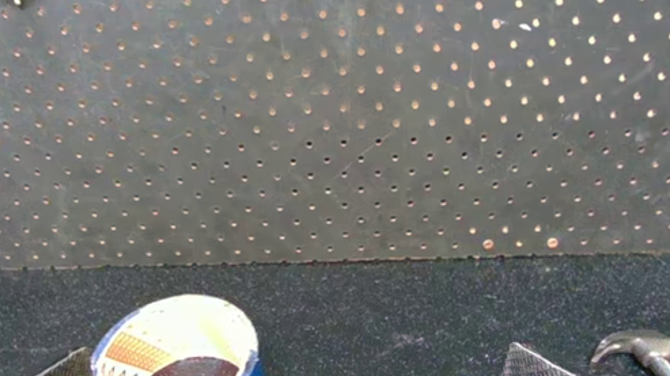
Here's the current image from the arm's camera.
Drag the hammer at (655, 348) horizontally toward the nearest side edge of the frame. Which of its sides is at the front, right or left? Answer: right
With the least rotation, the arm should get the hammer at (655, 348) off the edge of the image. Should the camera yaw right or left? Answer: left
